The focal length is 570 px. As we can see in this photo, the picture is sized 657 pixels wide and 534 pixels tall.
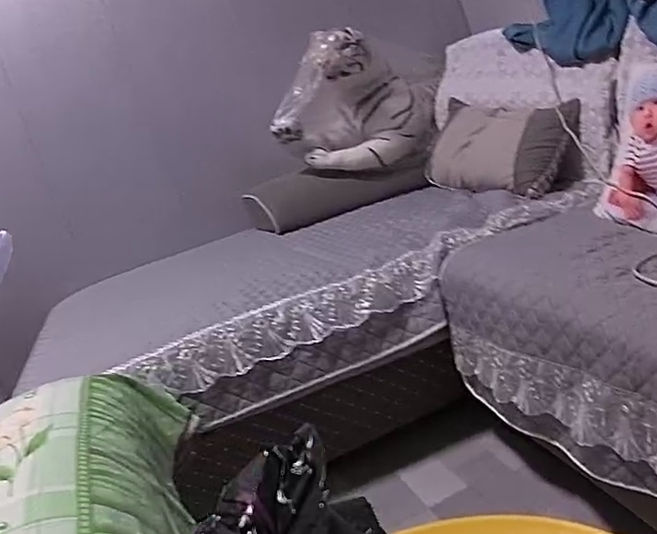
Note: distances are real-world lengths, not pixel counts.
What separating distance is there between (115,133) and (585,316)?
1622 mm

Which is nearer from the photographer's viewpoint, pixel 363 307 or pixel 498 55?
pixel 363 307

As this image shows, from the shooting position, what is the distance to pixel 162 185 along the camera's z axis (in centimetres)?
192.9

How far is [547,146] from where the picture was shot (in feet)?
4.66

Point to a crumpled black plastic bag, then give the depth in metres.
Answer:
[284, 521], 0.106 metres

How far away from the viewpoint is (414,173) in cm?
190.3

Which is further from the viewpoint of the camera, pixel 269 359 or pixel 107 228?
pixel 107 228

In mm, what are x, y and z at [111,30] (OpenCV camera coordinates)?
(-708, -874, 1776)

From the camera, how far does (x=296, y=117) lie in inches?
70.58

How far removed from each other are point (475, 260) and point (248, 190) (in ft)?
3.78

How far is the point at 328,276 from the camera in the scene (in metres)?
1.19

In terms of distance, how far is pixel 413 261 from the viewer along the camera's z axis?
1.19 m

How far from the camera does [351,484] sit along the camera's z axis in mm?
1188

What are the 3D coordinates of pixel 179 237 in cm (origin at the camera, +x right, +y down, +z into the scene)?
(-52.2, -11.7, 197.8)

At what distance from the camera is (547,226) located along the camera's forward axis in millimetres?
1134

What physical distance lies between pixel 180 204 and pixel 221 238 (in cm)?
19.3

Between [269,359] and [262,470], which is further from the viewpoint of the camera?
[269,359]

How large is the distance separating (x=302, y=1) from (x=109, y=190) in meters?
1.01
